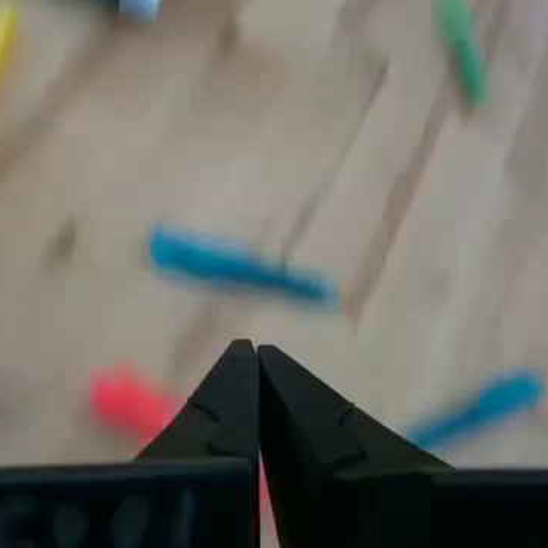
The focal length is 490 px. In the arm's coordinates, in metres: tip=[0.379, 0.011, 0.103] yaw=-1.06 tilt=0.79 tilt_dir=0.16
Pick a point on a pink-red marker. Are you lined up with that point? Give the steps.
Pink-red marker: pixel (124, 407)
Where the gripper would land if lowered straight down: (168, 411)
Gap right in the picture ≈ -0.018 m
Gap up in the picture ≈ 0.000 m
Picture right, in the arm's axes = (cos(yaw), sin(yaw)) = (cos(-1.06), sin(-1.06)) = (0.489, -0.872)
Picture up, in the arm's axes = (-sin(yaw), cos(yaw)) = (0.872, 0.489)
Move = gap right × picture right + gap up × picture up = -0.018 × (0.489, -0.872) + 0.000 × (0.872, 0.489) = (-0.009, 0.016) m
Target = tip + move = (0.379, 0.011) + (-0.009, 0.016) = (0.370, 0.027) m
Distance to move = √((-0.009)² + 0.016²) = 0.018 m
Lined up (within 0.02 m)? 0.018 < 0.02, so yes
